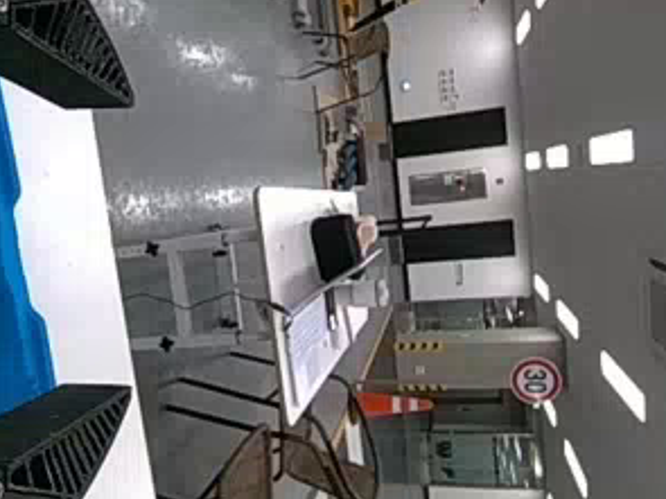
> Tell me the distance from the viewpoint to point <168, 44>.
2.26 metres, roughly.
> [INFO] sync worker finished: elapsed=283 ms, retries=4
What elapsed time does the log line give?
283 ms
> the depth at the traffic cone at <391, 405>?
4.70 metres, roughly.
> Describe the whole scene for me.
The photo is turned on its side and shows a large indoor space with a shiny grey floor and bright ceiling lights. A white table with a laptop and a black object on it stands in the middle, with chairs nearby. Two black gripper fingers and something blue on a white surface are at the edge.
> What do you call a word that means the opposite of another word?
An antonym.
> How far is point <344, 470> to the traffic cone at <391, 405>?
Estimated: 2.96 metres.
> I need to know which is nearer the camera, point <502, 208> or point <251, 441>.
That's point <251, 441>.
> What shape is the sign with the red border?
Round, like a circle.
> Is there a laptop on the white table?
Yes, an open laptop is on the table.
